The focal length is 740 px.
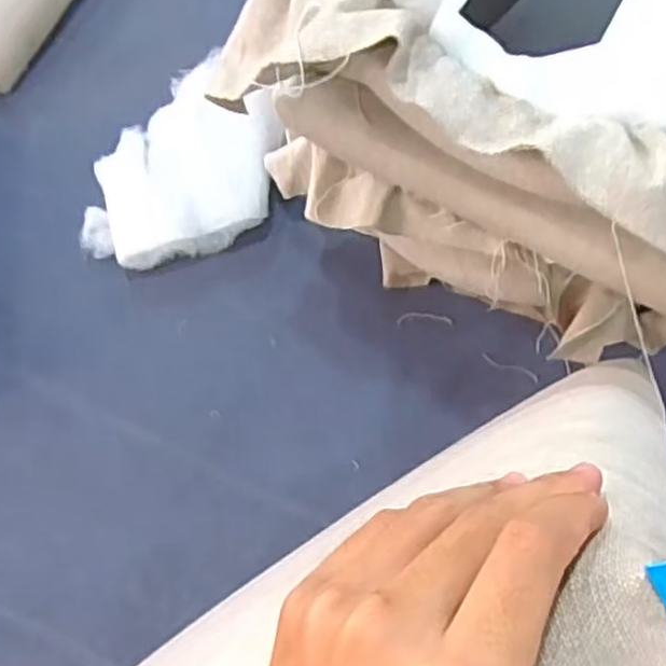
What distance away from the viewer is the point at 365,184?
755mm

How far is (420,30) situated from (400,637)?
1.336 feet

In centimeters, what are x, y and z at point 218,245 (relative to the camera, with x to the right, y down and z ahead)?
(-13.1, -9.6, 88.6)

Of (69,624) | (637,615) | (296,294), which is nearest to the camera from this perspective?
(637,615)

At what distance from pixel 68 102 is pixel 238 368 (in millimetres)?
457

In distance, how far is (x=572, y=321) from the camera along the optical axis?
717 millimetres

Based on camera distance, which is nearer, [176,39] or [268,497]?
[268,497]

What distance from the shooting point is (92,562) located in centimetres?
71.6

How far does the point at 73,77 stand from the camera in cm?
104.8

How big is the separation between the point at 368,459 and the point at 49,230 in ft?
1.55

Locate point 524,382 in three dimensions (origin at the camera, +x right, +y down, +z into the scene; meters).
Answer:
(0.206, 0.056, 0.783)

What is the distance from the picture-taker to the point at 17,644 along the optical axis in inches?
27.07

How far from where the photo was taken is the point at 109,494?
751 mm

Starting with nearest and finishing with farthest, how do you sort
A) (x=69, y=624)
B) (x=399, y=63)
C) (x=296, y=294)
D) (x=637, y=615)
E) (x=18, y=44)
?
(x=637, y=615)
(x=399, y=63)
(x=69, y=624)
(x=296, y=294)
(x=18, y=44)

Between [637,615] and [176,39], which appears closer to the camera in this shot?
[637,615]

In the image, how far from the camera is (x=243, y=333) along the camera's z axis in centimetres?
84.3

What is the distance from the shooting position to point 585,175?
421mm

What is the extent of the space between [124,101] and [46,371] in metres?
0.39

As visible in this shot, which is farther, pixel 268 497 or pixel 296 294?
pixel 296 294

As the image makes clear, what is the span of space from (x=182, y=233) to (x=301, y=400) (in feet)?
0.78

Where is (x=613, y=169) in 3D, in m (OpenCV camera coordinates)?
(0.156, -0.088, 0.417)

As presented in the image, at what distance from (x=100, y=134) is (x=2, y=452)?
0.44 m

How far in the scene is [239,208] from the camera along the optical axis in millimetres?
868
